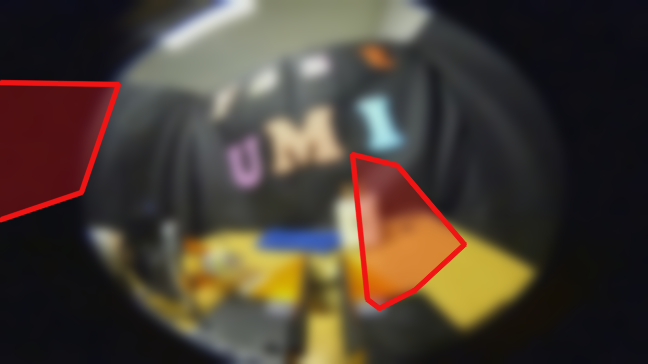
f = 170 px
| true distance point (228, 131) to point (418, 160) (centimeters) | 120 |
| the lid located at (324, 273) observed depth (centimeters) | 12 |
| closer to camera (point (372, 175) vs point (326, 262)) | point (326, 262) |
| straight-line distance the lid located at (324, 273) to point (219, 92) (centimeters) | 183 |
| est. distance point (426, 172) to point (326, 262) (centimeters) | 57 |
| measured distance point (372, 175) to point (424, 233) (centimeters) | 38 |
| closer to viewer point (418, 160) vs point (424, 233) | point (424, 233) |
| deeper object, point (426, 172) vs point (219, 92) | point (219, 92) |
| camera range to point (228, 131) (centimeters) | 96 |
